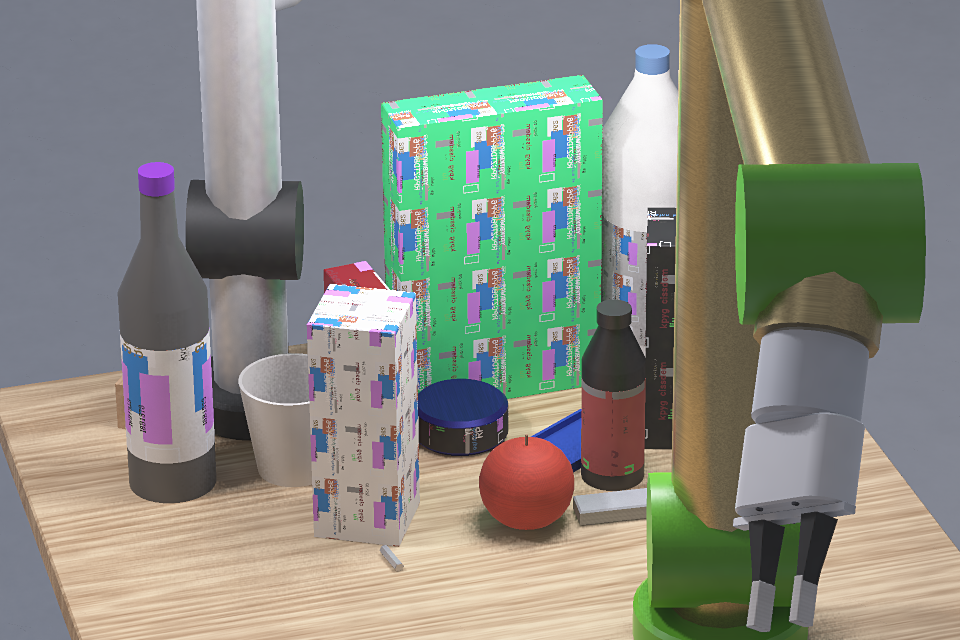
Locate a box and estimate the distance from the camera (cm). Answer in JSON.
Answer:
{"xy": [364, 414], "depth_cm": 314.7}

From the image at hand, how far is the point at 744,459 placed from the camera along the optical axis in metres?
2.490

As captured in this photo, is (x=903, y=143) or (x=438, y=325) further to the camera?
(x=903, y=143)

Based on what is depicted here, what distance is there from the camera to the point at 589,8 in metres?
6.051

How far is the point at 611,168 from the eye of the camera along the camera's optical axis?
3360 millimetres

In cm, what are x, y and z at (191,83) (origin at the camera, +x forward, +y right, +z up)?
(581.5, -44.2, 36.2)

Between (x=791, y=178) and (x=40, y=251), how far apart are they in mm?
2956

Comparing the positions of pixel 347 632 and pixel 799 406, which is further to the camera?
pixel 347 632

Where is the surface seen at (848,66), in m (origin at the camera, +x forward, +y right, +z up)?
(5.848, 0.568, 0.391)

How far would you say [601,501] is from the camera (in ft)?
10.618

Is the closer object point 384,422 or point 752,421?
point 752,421

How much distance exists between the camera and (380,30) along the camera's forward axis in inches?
235.54

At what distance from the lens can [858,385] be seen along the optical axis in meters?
2.472

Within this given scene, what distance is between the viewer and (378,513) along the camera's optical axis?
10.466 feet

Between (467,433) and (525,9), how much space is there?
9.175 ft

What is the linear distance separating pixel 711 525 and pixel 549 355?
0.467 metres

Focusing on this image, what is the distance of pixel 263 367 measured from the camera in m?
3.307

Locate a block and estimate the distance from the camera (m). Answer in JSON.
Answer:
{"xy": [611, 506], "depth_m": 3.229}

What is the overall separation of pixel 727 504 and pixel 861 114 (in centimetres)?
279.1
